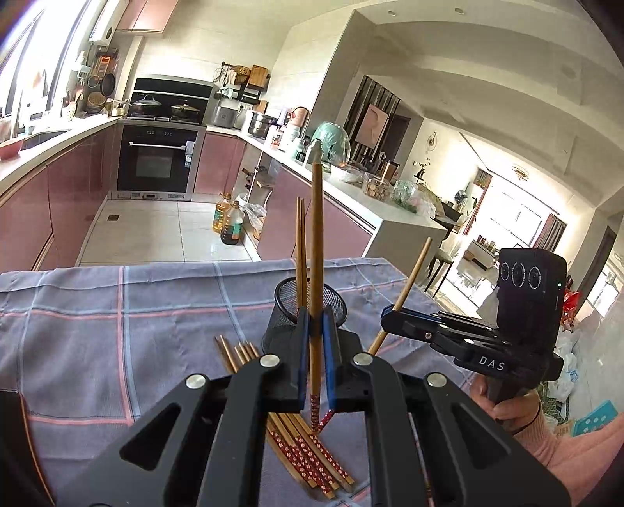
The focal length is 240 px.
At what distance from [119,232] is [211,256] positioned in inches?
31.58

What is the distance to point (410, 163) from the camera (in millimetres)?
4318

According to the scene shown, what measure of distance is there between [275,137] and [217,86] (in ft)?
3.965

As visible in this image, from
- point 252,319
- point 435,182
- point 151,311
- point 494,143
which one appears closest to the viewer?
point 151,311

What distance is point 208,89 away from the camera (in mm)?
1951

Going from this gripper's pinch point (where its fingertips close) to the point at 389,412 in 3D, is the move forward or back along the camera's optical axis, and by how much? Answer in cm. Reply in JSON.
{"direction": "back", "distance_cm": 7.7}

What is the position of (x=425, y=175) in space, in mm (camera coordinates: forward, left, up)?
(4678, -2445, 1681)

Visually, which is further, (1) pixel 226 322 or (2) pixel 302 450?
(1) pixel 226 322

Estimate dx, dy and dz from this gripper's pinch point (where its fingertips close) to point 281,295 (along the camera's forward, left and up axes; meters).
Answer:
(0.142, 0.037, -0.015)

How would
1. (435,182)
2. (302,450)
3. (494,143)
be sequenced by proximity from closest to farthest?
(302,450)
(494,143)
(435,182)

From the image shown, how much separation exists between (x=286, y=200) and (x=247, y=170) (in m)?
0.795

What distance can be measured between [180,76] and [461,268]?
5.239 m

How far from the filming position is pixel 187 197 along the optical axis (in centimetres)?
215.0

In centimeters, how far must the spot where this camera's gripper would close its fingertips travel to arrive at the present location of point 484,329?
16.9

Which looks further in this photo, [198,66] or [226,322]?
[198,66]

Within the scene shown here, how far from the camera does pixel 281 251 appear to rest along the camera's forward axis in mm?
1387

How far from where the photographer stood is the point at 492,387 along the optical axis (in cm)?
14.0

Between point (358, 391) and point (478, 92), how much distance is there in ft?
10.024

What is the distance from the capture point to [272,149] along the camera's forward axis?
147.0 centimetres

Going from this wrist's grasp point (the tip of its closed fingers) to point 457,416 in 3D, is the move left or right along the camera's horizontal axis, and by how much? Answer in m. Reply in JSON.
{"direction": "right", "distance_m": 0.046}

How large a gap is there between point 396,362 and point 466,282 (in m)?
4.374

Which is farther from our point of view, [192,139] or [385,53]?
[385,53]

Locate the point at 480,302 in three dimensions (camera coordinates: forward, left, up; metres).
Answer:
(3.371, -2.898, -0.870)

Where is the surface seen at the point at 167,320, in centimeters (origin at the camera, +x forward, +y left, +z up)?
(26.8, 19.6, -9.1)

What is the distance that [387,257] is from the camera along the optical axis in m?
0.917

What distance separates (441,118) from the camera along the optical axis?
363.1 cm

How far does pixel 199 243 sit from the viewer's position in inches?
66.53
